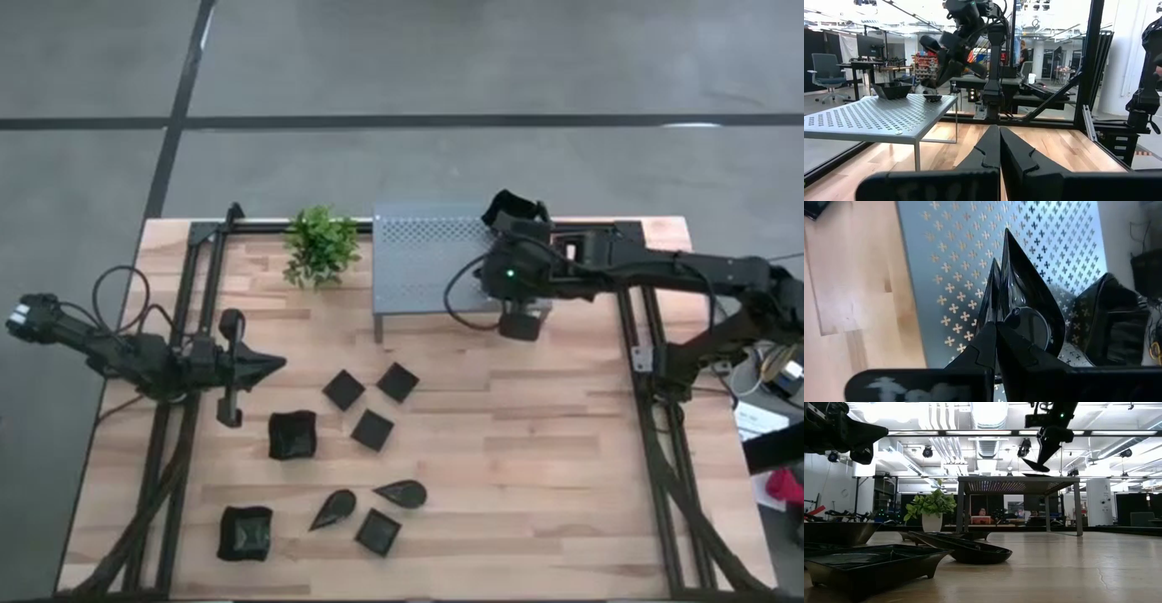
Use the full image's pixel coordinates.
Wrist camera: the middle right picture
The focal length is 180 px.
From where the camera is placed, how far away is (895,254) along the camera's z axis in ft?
0.87

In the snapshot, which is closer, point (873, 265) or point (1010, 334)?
point (1010, 334)

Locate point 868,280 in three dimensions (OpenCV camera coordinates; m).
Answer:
(-0.155, -0.028, 0.249)

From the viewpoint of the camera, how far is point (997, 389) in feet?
0.50

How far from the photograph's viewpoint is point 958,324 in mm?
143

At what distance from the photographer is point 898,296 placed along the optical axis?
0.872 feet

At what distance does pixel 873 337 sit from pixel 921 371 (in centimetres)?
25.8

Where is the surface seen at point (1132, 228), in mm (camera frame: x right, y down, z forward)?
(1677, -816, 2017)

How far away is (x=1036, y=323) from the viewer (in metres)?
0.12

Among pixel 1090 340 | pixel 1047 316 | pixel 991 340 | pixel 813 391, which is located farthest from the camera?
pixel 813 391

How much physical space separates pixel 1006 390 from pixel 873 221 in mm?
279

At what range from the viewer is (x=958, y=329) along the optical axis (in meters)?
0.14

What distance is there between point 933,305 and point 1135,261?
257.2cm

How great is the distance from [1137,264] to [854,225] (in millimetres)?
2559

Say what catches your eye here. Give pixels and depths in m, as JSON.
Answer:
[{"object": "black teardrop plate", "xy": [1024, 296], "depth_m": 0.118}]

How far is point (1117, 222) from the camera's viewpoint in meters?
1.91

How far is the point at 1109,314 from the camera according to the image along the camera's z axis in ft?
0.59

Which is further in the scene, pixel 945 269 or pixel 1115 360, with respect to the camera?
pixel 1115 360
